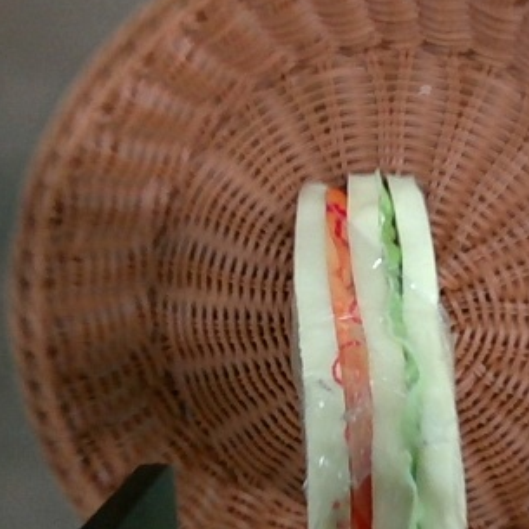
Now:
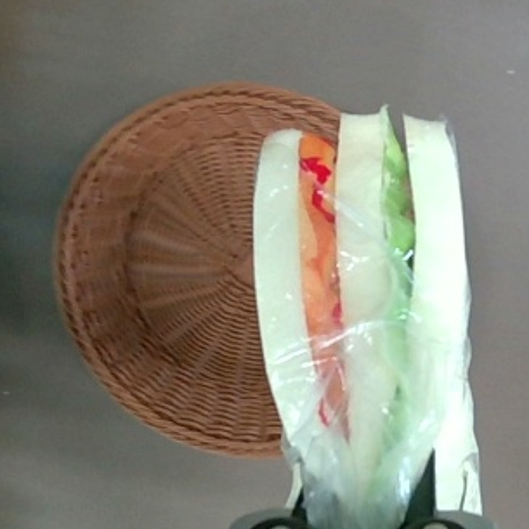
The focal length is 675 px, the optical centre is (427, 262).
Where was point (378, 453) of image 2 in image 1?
moved
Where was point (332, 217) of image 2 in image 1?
moved
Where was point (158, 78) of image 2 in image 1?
out of view
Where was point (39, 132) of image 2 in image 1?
[13, 31]
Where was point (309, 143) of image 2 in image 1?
moved
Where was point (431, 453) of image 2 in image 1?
moved
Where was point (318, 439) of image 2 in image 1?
moved
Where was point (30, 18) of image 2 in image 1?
out of view
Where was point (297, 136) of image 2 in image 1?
moved
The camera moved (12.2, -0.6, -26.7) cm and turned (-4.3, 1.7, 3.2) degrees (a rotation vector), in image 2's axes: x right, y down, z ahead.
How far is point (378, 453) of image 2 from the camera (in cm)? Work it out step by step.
In image 1: it moved, so can't triangulate
Estimated depth ≈ 13.5 cm
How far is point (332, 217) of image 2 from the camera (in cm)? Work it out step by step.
In image 1: it moved, so can't triangulate
Estimated depth ≈ 15.9 cm
